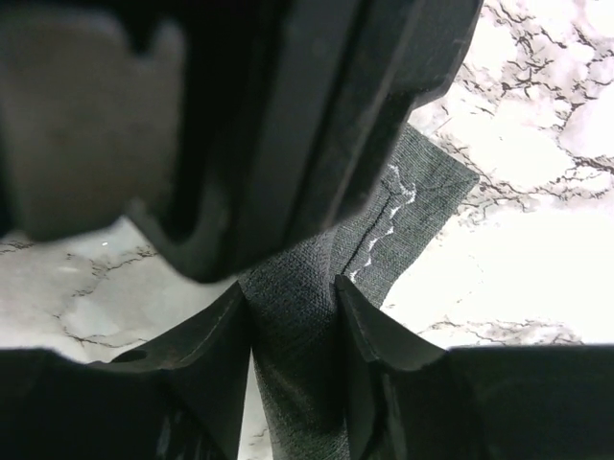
> distance from camera to pixel <273, 363>?
About 4.9 inches.
> Pixel <584, 253> is how far from the camera?
It's roughly 8.4 inches from the lens.
> closest to cam between pixel <552, 114> and pixel <227, 422>?
Pixel <227, 422> sits closer.
> Between pixel <475, 95> and pixel <229, 396>, which is at greater depth?
The more distant is pixel <475, 95>.
> Is pixel <501, 291> out past 4 inches from the camera? Write 1 for yes and 0 for no.
1
